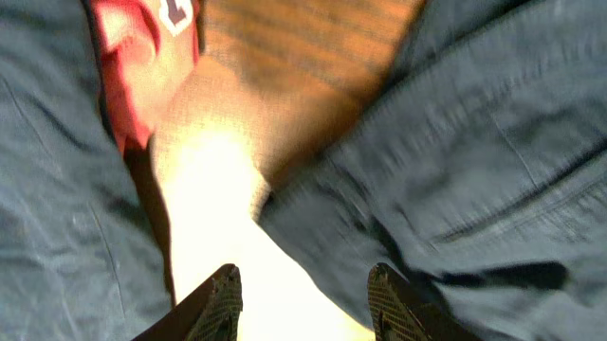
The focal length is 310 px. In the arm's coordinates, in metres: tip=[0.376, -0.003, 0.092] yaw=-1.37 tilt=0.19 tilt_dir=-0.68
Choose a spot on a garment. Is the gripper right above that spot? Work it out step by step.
Garment: pixel (456, 193)
Going straight down, the gripper lands at: (280, 170)
Gap right in the picture ≈ 0.108 m
Gap up in the picture ≈ -0.013 m
Picture right, in the arm's axes = (cos(yaw), sin(yaw)) = (cos(-1.37), sin(-1.37)) = (0.199, -0.980)
Picture up, in the arm's axes = (-sin(yaw), cos(yaw)) = (0.980, 0.199)
Move = gap right × picture right + gap up × picture up = 0.108 × (0.199, -0.980) + (-0.013) × (0.980, 0.199) = (0.009, -0.108) m
Target = tip + move = (0.376, -0.003) + (0.009, -0.108) = (0.385, -0.111) m
Length of the move = √(0.009² + (-0.108)²) = 0.108 m
Lined up (within 0.02 m)? 0.108 ≥ 0.02, so no
